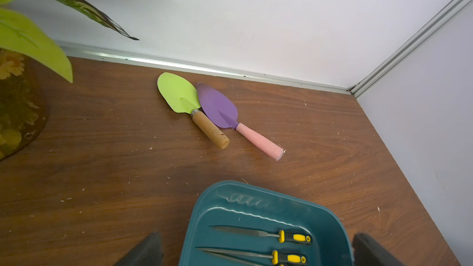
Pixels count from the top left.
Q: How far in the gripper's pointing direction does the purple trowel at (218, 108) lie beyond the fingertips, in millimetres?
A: 310 millimetres.
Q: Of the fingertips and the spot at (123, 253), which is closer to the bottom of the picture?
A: The spot at (123, 253).
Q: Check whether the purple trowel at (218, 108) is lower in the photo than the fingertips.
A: No.
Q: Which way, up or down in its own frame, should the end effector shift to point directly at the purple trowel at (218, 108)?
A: Down.
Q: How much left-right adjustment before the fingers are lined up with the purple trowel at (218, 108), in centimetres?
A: Left 7.3 centimetres.
